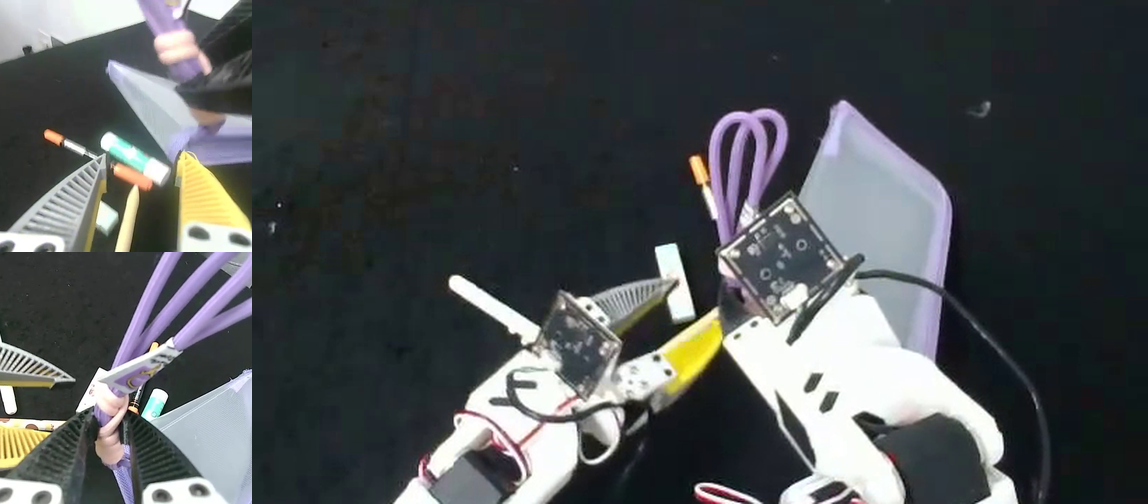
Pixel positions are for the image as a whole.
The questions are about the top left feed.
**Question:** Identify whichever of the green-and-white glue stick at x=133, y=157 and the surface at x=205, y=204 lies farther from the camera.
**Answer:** green-and-white glue stick at x=133, y=157

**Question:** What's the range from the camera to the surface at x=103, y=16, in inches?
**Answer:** 38.1

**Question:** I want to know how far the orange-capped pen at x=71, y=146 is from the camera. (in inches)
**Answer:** 11.1

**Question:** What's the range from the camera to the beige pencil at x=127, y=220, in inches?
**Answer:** 8.4

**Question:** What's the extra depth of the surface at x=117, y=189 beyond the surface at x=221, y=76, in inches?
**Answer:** 6.4

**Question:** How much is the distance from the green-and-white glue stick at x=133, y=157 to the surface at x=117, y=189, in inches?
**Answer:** 1.4

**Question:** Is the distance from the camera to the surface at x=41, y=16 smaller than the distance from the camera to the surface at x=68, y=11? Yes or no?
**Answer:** no

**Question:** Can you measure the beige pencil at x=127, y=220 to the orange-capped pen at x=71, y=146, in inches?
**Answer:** 4.4

